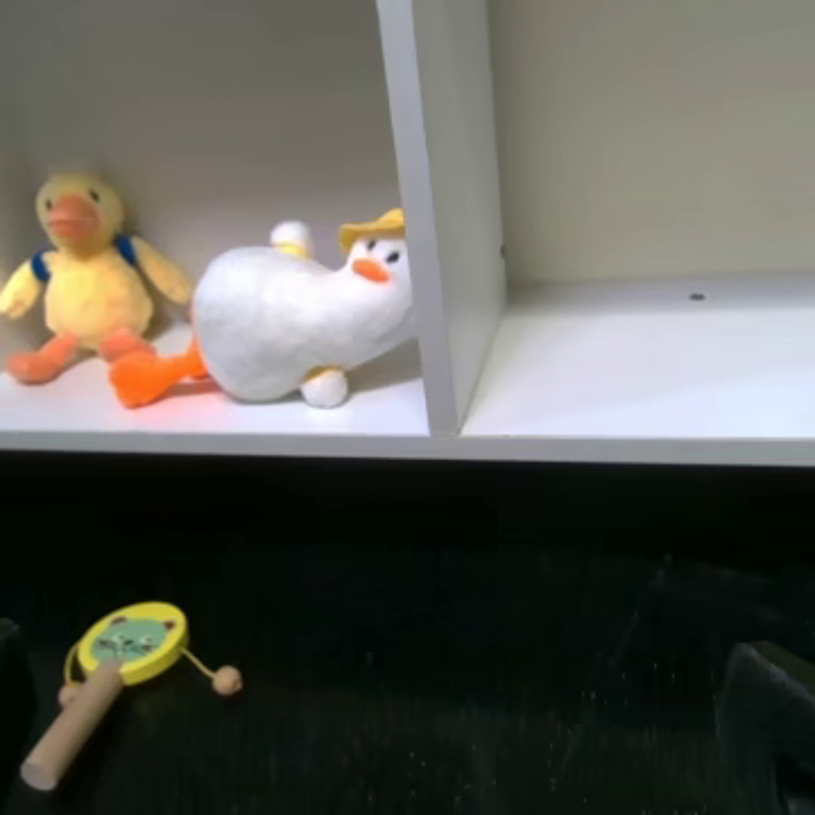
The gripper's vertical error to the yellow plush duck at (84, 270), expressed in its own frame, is 6.4 cm down.
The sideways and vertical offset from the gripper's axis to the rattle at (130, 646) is 12.3 cm to the left and 18.5 cm down.
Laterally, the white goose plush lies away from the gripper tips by 4.7 cm to the left.
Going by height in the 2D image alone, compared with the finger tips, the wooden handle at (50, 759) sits lower.
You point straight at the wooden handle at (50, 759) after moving 13.3 cm to the left and 18.1 cm down.
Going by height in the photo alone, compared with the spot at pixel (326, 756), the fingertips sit higher.
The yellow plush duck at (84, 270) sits 42.0 cm from the gripper's fingertips.
